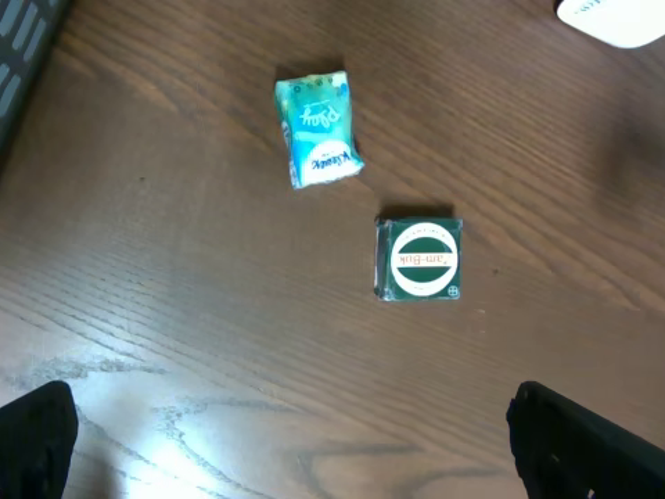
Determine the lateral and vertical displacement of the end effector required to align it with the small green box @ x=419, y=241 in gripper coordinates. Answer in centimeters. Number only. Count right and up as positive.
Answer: 10.0, -7.3
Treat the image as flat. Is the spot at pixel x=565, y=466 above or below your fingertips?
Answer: below
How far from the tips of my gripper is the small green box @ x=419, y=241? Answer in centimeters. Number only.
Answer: 27.0
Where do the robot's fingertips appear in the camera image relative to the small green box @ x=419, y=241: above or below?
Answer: below
